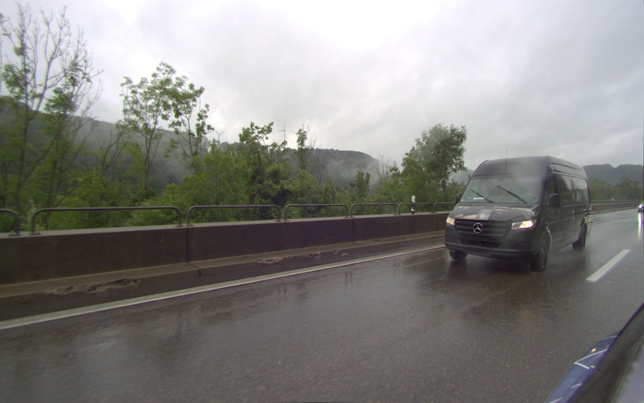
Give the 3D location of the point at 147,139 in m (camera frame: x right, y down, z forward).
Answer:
(-9.28, -3.07, 18.16)

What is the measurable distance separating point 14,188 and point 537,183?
17462 millimetres

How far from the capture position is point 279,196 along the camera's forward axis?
54.5 ft

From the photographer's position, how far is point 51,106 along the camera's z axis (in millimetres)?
14755

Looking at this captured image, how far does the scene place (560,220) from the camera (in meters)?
7.69

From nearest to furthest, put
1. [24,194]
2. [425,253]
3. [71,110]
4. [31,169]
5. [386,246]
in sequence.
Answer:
1. [425,253]
2. [386,246]
3. [31,169]
4. [24,194]
5. [71,110]

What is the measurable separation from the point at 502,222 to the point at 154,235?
7.00 m

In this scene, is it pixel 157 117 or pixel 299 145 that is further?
pixel 299 145

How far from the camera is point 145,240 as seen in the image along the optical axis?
625cm

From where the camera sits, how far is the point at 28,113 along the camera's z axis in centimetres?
1249

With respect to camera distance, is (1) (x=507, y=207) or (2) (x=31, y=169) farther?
(2) (x=31, y=169)

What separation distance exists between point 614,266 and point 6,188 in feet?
63.1

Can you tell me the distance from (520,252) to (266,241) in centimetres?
547

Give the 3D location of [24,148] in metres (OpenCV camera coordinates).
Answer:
(-10.87, -1.75, 12.34)

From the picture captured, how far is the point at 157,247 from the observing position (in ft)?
21.0

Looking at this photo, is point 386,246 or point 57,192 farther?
point 57,192

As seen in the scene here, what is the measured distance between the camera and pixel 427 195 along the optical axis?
2374cm

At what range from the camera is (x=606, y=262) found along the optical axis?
783 cm

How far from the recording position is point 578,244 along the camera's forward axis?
31.6ft

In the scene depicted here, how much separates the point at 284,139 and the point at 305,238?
48.5ft

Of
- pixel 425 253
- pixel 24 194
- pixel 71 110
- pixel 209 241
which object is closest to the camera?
pixel 209 241

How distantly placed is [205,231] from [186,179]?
585 cm

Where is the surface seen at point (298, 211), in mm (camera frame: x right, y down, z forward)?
(-832, 553, 14346)
